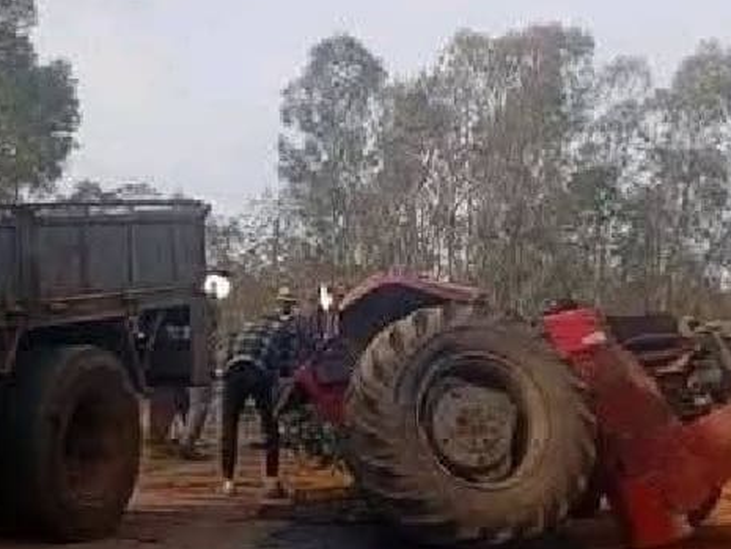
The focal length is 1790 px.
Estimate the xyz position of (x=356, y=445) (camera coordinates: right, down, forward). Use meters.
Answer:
(-0.05, 0.94, 9.85)

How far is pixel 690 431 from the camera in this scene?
10275 mm

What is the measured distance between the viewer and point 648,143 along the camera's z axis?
39829 millimetres

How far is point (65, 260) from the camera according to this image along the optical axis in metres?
10.6

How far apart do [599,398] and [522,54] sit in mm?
27236

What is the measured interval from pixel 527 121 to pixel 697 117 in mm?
5855

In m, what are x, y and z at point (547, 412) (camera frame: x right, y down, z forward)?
(1.01, 0.77, 9.93)

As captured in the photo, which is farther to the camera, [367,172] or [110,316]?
[367,172]

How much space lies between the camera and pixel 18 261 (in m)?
10.0

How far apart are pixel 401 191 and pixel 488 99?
3.58 meters

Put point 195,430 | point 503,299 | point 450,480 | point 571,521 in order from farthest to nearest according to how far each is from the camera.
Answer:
1. point 503,299
2. point 195,430
3. point 571,521
4. point 450,480

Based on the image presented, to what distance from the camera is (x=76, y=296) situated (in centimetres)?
1072

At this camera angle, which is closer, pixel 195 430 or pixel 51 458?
pixel 51 458

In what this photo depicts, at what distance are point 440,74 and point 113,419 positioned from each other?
26.4 metres

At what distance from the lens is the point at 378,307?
11562 millimetres

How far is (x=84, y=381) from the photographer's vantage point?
10543 mm

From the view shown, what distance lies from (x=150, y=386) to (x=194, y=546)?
2.28 metres

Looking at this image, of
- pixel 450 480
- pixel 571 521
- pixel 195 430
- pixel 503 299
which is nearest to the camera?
pixel 450 480

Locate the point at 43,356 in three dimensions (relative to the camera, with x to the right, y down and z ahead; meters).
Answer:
(-1.86, 0.47, 10.36)

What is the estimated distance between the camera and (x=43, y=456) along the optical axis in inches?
393

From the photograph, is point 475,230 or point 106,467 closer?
point 106,467

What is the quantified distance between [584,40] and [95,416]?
94.2 ft

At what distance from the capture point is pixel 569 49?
126ft
